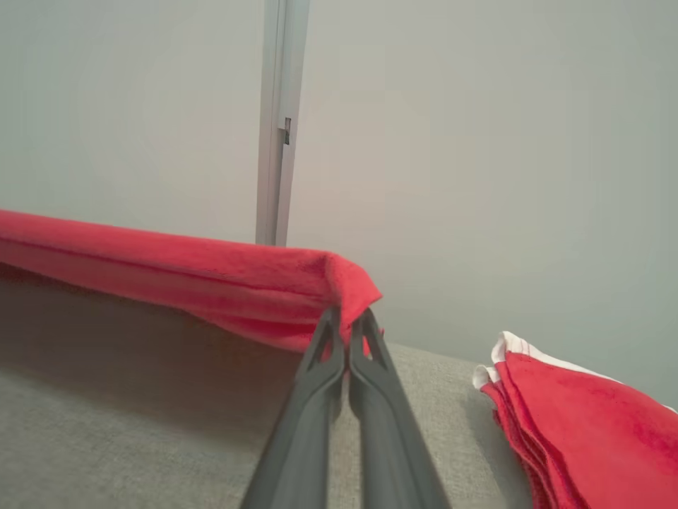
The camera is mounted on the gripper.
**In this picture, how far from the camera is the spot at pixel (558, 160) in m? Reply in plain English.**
About 0.451 m.

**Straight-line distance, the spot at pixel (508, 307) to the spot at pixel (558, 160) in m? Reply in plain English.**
Roughly 0.215 m in a straight line.

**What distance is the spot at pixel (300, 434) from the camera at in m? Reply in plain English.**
That's 0.061 m.

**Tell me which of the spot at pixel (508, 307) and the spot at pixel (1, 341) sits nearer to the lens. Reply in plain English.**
The spot at pixel (1, 341), by the look of it.

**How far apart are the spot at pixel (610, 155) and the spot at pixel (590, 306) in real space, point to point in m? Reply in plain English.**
The distance is about 0.210 m.

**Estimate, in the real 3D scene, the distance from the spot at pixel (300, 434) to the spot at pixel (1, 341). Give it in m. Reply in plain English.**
Somewhere around 0.244 m.

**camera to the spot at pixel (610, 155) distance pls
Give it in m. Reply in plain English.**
0.435 m from the camera.

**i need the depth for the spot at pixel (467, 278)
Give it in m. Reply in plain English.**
Depth: 0.527 m.

